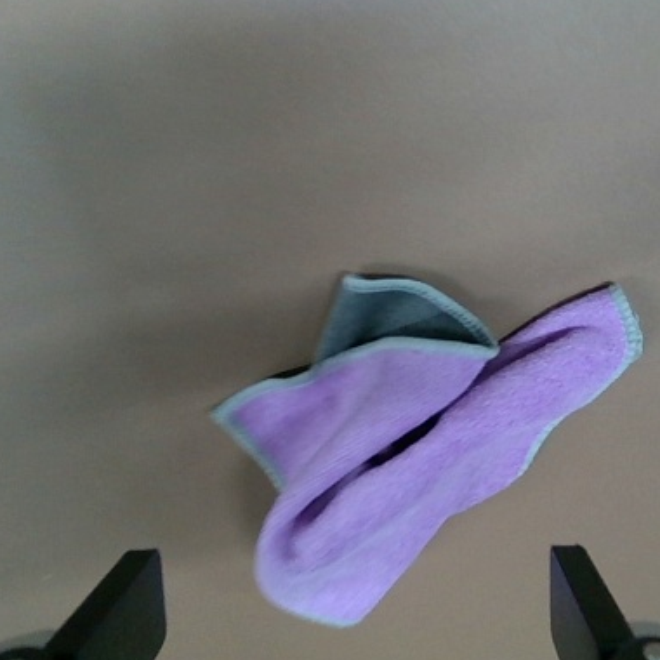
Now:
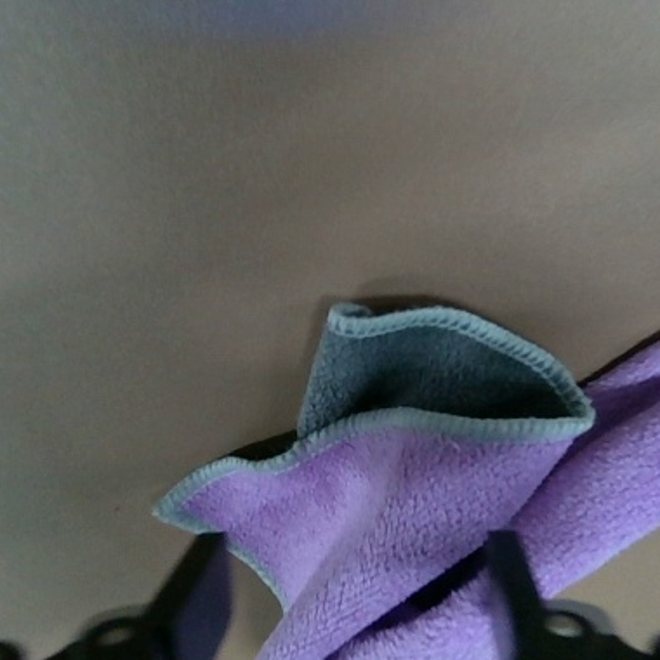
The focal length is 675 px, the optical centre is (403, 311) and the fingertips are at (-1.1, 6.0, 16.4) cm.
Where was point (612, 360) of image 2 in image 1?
[515, 326]
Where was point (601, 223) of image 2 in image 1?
[509, 235]
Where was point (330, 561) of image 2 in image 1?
[330, 437]
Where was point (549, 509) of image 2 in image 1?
[469, 401]
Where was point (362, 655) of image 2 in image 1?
[350, 486]
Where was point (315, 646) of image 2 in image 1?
[321, 477]
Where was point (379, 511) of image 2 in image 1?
[366, 397]
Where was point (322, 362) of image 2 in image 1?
[336, 308]
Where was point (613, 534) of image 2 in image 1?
[506, 418]
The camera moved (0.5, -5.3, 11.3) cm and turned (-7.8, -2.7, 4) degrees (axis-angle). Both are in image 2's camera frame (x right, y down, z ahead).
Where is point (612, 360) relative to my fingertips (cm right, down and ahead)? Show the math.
Match in image 1: (515, 326)
Lens distortion: small
Without the rotation = (515, 326) rotated by (7.8, 2.7, -4) degrees = (546, 224)
Shift in y = 224 − 360 = -136 px
Pixels from centre = 224 − 311 = -87 px
Depth = (focal length × move down − pixels from centre × move ahead) ÷ shift = (675 × (-5.3) − (-87) × 11.3) ÷ (-136) = (-3577.5 − (-983.1)) ÷ (-136) = -2594.4 ÷ (-136) = 19.1 cm
Right of the camera = (x − centre x) × depth ÷ focal length = (612 − 403) × 19.1 ÷ 675 = 5.9 cm
Down from the camera = (y − centre y) × depth ÷ focal length = (360 − 311) × 19.1 ÷ 675 = 1.4 cm
From the fingertips = (right, down, depth) − fingertips = (5.9, 1.4, 19.1) − (-1.1, 6.0, 16.4) = (7.0, -4.6, 2.7) cm
Between the fingers? no
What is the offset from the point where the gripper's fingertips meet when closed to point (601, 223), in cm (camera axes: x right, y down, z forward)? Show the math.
Match in image 1: (509, 235)
Lens distortion: small
Without the rotation = (509, 235) rotated by (7.8, 2.7, -4) degrees = (536, 130)
Shift in y = 130 − 223 = -93 px
Pixels from centre = 130 − 311 = -181 px
Depth = (focal length × move down − pixels from centre × move ahead) ÷ shift = (675 × (-5.3) − (-181) × 11.3) ÷ (-93) = (-3577.5 − (-2045.3)) ÷ (-93) = -1532.2 ÷ (-93) = 16.5 cm
Right of the camera = (x − centre x) × depth ÷ focal length = (601 − 403) × 16.5 ÷ 675 = 4.8 cm
Down from the camera = (y − centre y) × depth ÷ focal length = (223 − 311) × 16.5 ÷ 675 = -2.2 cm
From the fingertips = (right, down, depth) − fingertips = (4.8, -2.2, 16.5) − (-1.1, 6.0, 16.4) = (5.9, -8.2, 0.1) cm
Between the fingers? no
